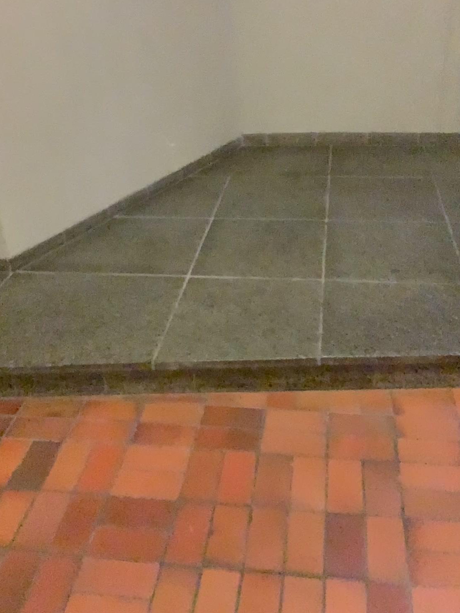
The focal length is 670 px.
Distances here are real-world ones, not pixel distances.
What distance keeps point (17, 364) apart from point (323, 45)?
261 cm

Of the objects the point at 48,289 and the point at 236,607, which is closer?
the point at 236,607

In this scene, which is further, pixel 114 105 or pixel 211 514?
pixel 114 105

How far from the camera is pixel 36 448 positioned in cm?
210

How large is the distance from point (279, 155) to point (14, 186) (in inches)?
67.2

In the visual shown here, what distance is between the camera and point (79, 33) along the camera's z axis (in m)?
2.80

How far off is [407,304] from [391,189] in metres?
1.13

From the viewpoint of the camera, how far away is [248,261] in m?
2.77

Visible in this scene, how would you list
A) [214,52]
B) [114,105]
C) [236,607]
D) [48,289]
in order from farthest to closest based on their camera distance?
[214,52] → [114,105] → [48,289] → [236,607]

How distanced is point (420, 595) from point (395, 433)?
1.81 feet

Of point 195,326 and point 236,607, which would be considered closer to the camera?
point 236,607

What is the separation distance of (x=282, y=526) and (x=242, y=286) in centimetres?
104

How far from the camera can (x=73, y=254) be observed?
291 centimetres

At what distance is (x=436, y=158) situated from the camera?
3.73 m

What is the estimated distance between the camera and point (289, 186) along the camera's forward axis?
348 cm

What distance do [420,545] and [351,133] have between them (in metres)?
2.87

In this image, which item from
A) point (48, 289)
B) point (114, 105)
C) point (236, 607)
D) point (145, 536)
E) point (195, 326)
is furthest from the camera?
point (114, 105)

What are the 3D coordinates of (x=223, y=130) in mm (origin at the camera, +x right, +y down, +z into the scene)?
(-39, -1057, 3972)

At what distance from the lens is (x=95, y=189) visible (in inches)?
123

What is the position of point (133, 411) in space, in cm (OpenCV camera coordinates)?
(-32, 34, 223)

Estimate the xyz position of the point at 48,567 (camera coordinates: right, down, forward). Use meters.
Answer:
(-0.46, 0.66, 1.73)

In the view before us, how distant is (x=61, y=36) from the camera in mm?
2713

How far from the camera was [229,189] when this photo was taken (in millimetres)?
3489
